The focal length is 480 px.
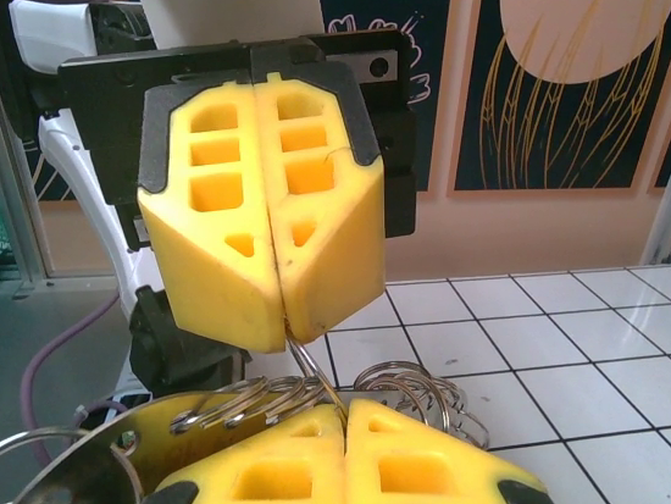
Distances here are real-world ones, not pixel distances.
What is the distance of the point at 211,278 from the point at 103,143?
74mm

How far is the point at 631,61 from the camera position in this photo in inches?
27.44

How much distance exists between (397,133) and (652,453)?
458 mm

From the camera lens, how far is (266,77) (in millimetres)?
123

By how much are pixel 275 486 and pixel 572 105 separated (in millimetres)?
780

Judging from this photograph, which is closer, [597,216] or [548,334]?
[548,334]

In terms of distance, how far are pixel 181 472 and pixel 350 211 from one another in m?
0.053

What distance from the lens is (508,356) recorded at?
1.849 feet

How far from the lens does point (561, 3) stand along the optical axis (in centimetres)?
64.9

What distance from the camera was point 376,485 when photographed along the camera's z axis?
63 mm

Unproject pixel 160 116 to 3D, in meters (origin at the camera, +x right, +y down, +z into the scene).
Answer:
(-0.041, -0.032, 0.113)

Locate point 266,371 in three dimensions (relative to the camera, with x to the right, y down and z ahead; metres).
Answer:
(-0.076, 0.132, 0.531)

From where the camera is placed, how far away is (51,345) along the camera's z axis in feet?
1.808

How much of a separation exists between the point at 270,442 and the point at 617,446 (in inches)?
19.36

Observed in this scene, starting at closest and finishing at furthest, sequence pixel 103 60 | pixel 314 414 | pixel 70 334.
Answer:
pixel 314 414 < pixel 103 60 < pixel 70 334

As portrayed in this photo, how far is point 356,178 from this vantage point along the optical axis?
98mm

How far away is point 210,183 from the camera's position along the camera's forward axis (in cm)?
9.9

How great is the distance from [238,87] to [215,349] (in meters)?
0.308

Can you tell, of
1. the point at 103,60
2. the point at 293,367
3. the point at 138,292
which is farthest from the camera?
the point at 293,367

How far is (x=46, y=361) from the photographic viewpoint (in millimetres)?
534

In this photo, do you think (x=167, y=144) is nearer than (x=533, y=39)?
Yes

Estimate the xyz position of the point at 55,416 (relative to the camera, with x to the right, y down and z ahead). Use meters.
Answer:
(-0.272, 0.160, 0.463)
